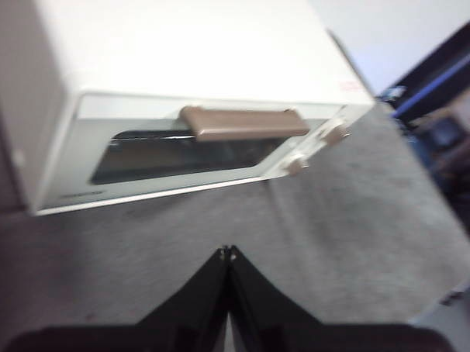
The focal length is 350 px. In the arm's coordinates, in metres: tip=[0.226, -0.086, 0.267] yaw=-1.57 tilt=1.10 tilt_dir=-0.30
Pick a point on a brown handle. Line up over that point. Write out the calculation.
Brown handle: at (243, 123)
Spot straight below the gripper: below the image
Gap right in the image ≈ 0.046 m
Gap up in the image ≈ 0.157 m
Image right, in the arm's axes = (cos(yaw), sin(yaw)) = (cos(-1.57), sin(-1.57)) = (0.001, -1.000)
Image up, in the arm's axes = (-sin(yaw), cos(yaw)) = (1.000, 0.001)
Move = gap right × image right + gap up × image up = 0.046 × (0.001, -1.000) + 0.157 × (1.000, 0.001) = (0.157, -0.046) m
Target = tip + move = (0.226, -0.086) + (0.157, -0.046) = (0.383, -0.132) m
Length of the move = √(0.157² + (-0.046)²) = 0.164 m
Lined up before the move (within 0.02 m)? 0.164 ≥ 0.02, so no
